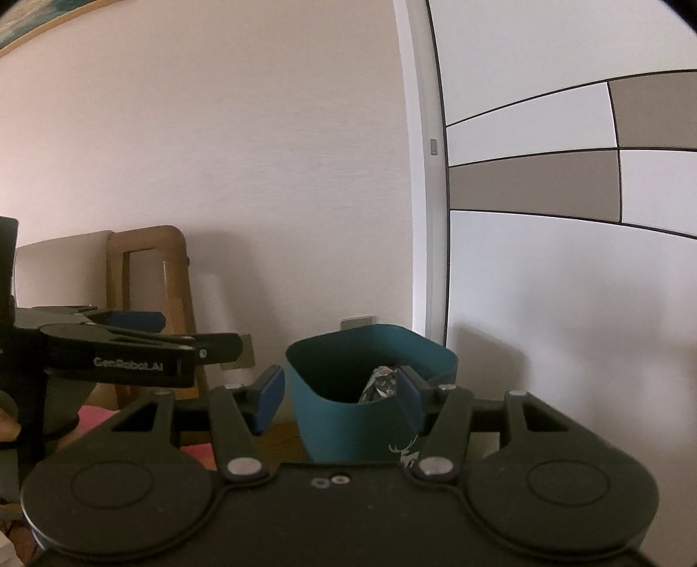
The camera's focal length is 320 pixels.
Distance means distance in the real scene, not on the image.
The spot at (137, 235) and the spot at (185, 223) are 12.6 centimeters apart.
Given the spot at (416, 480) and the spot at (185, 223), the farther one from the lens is the spot at (185, 223).
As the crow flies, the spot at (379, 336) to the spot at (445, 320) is 24.2 centimeters.
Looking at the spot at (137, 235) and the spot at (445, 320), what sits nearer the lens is the spot at (137, 235).
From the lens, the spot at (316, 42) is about 64.4 centimeters away.
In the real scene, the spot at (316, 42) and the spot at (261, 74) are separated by 18.8 centimeters, point to point.
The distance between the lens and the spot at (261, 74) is 63.1 centimeters.
